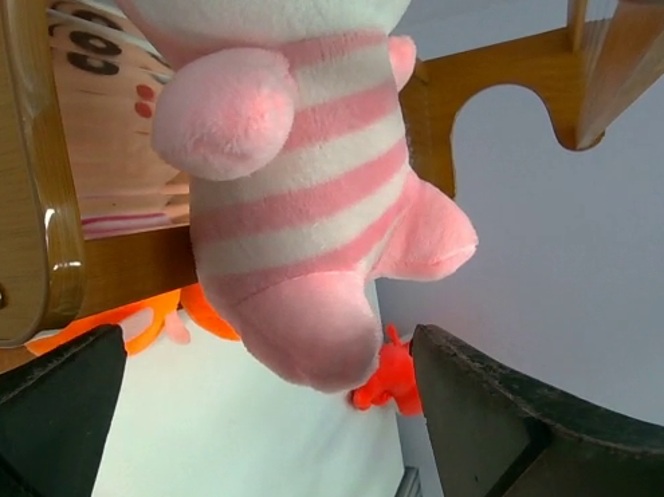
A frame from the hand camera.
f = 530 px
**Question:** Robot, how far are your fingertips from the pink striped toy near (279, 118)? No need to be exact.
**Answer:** 6 centimetres.

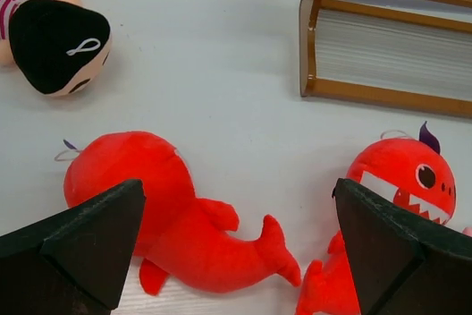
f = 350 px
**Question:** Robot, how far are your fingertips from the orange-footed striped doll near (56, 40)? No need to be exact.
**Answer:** 30 centimetres.

